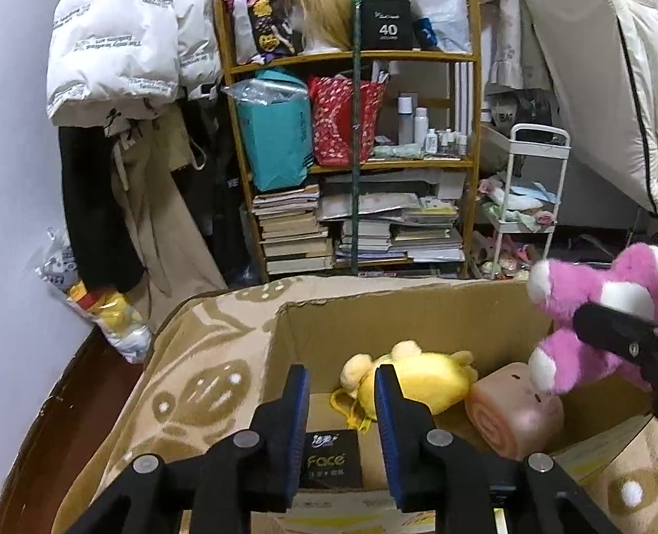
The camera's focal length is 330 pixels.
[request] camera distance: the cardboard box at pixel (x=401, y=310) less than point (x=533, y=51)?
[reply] yep
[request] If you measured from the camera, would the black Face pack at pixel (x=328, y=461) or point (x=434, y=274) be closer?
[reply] For the black Face pack at pixel (x=328, y=461) versus point (x=434, y=274), closer to the camera is the black Face pack at pixel (x=328, y=461).
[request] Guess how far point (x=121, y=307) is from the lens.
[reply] As far as I can tell, point (x=121, y=307) is 33.1 inches from the camera.
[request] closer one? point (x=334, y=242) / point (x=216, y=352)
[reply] Out of point (x=334, y=242) and point (x=216, y=352), closest to the camera is point (x=216, y=352).
